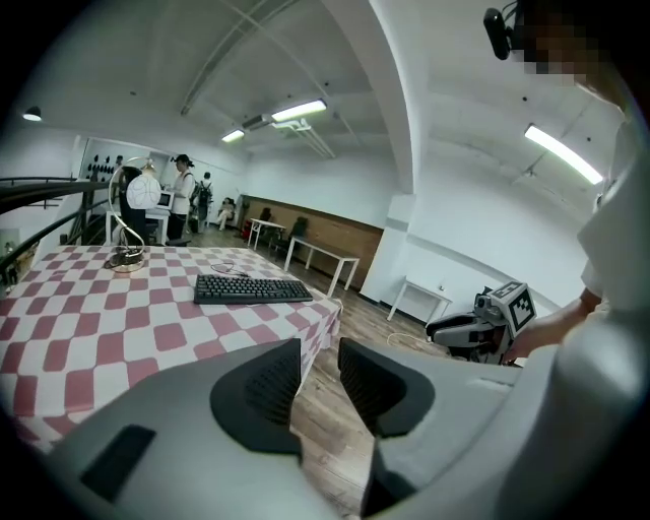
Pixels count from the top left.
viewer distance to pixel x=221, y=324 - 0.36 metres
camera proximity pixel x=272, y=131 vs pixel x=433, y=180 - pixel x=433, y=180
farther from lens, pixel x=438, y=260 or pixel x=240, y=219 - pixel x=240, y=219
depth of pixel x=381, y=269 - 2.89 metres
pixel x=433, y=180 → pixel x=240, y=219 length - 6.30 metres
point-to-point distance pixel x=221, y=324–pixel x=463, y=242 - 3.41 metres
